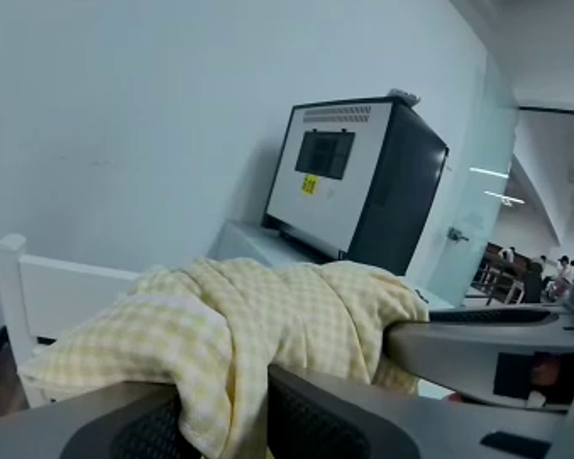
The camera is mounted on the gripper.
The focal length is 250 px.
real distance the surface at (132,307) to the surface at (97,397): 1.5 inches
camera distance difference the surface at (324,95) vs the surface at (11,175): 19.9 inches
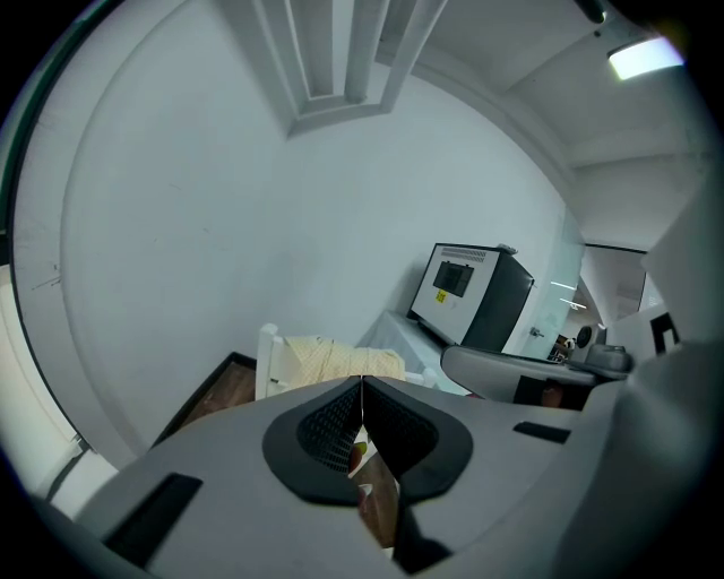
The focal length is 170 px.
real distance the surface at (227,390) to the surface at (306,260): 38.9 inches
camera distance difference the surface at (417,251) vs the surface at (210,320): 12.3 inches
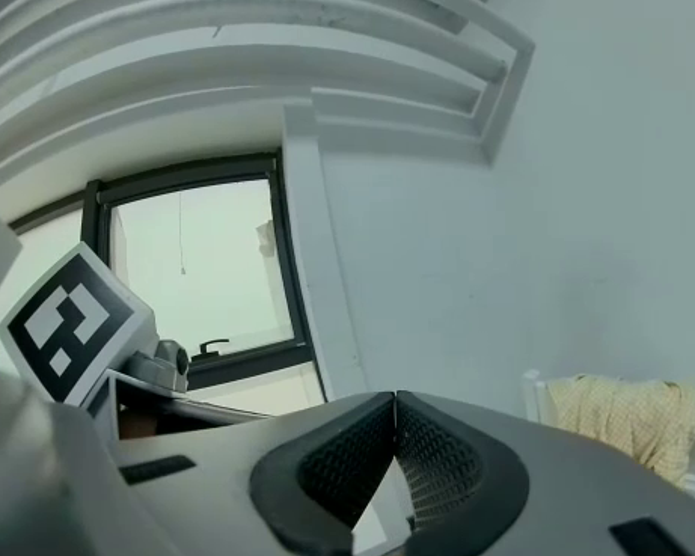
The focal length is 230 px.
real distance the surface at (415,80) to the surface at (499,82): 18.2 inches
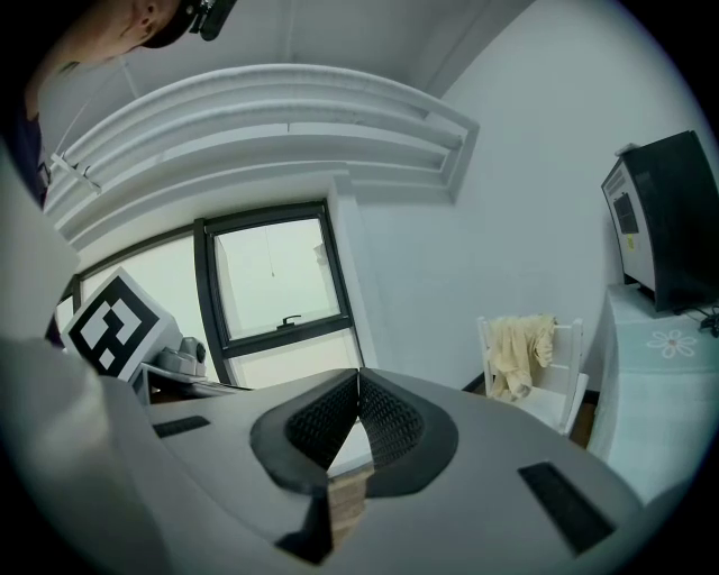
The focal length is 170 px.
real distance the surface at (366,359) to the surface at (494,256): 46.6 inches
